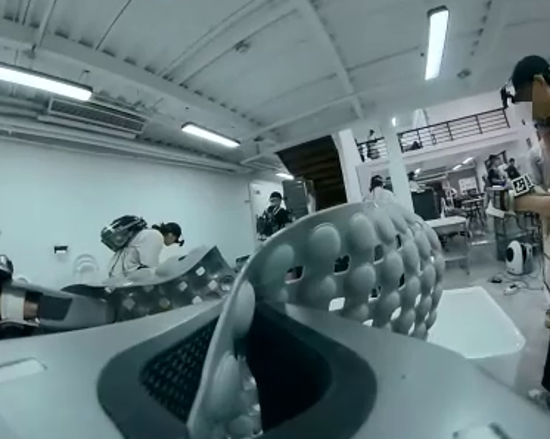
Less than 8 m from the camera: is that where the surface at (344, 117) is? Yes
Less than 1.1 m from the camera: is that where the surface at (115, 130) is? No
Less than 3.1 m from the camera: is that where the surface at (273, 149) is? No
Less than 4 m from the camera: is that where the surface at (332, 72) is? Yes
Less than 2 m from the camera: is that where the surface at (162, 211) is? No
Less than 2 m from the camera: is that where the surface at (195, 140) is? No
